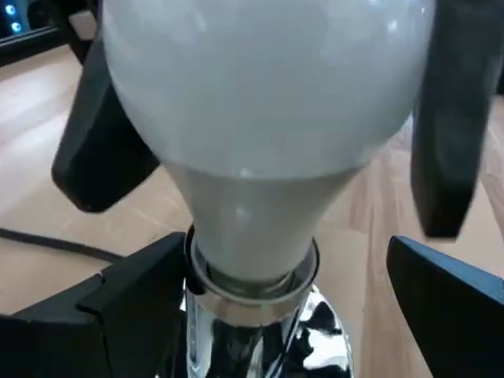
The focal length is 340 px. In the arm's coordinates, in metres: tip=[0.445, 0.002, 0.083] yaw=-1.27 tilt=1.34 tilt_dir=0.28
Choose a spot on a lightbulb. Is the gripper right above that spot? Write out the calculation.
Lightbulb: at (258, 137)
Going straight down, the gripper lands at: (262, 369)
Error right in the image: about -0.015 m
Error up in the image: about -0.035 m (measured parallel to the ground, though from here the point appears above the landing spot)
Image right, in the arm's axes = (cos(yaw), sin(yaw)) = (cos(-1.27), sin(-1.27)) = (0.296, -0.955)
Image up, in the arm's axes = (-sin(yaw), cos(yaw)) = (0.955, 0.296)
Move = error right * image right + error up * image up = -0.015 * (0.296, -0.955) + (-0.035) * (0.955, 0.296) = (-0.038, 0.004) m
Goal = tip + move = (0.445, 0.002) + (-0.038, 0.004) = (0.407, 0.006) m
Length of the move = sqrt((-0.038)^2 + 0.004^2) = 0.038 m
Lined up (within 0.02 m)? 0.038 >= 0.02, so no
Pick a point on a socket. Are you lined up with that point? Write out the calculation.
Socket: at (253, 314)
Going straight down, the gripper lands at: (262, 369)
Error right in the image: about -0.010 m
Error up in the image: about -0.022 m (measured parallel to the ground, though from here the point appears above the landing spot)
Image right, in the arm's axes = (cos(yaw), sin(yaw)) = (cos(-1.27), sin(-1.27)) = (0.296, -0.955)
Image up, in the arm's axes = (-sin(yaw), cos(yaw)) = (0.955, 0.296)
Move = error right * image right + error up * image up = -0.010 * (0.296, -0.955) + (-0.022) * (0.955, 0.296) = (-0.024, 0.003) m
Goal = tip + move = (0.445, 0.002) + (-0.024, 0.003) = (0.421, 0.005) m
Length of the move = sqrt((-0.024)^2 + 0.003^2) = 0.024 m
Lined up (within 0.02 m)? 0.024 >= 0.02, so no
